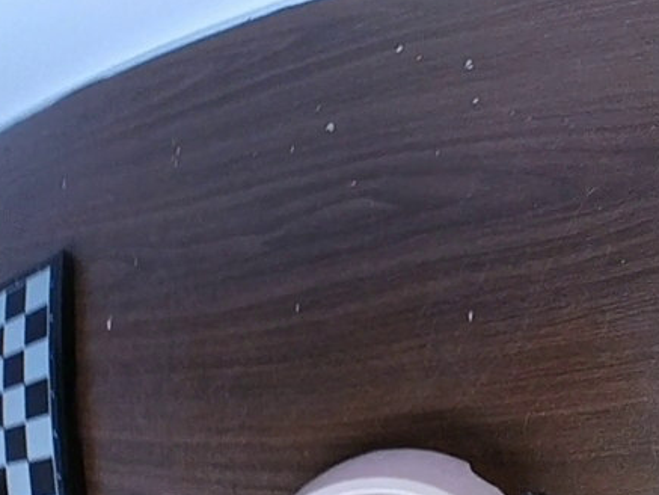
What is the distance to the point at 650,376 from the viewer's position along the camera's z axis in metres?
0.231

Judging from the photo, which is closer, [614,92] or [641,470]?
[641,470]

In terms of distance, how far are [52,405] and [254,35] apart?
1.189ft

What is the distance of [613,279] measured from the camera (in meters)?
0.259

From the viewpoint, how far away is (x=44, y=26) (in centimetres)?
47.0

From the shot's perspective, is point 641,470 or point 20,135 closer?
point 641,470

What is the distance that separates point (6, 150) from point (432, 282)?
536 millimetres

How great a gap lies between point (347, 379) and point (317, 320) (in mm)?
42

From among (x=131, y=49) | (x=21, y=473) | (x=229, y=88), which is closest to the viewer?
(x=21, y=473)

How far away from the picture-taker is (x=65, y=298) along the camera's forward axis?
0.384m

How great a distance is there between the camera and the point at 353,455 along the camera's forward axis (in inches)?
10.69

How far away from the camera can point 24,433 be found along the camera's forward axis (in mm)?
337

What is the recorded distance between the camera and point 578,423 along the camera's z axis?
237 millimetres

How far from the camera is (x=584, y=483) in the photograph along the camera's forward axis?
223 mm

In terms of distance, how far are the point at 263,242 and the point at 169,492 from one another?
181mm

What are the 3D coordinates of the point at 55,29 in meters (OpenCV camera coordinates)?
(-0.304, -0.240, 0.475)

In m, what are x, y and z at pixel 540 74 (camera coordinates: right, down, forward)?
(0.149, -0.123, 0.328)

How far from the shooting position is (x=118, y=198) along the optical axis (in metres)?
0.419

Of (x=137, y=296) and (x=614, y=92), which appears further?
(x=137, y=296)

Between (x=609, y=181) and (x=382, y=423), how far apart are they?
20.0cm

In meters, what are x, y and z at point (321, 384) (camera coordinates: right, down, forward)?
(-0.005, 0.080, 0.295)

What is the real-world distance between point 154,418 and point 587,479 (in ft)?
0.892

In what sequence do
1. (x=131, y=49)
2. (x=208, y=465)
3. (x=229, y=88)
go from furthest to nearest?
(x=131, y=49) → (x=229, y=88) → (x=208, y=465)
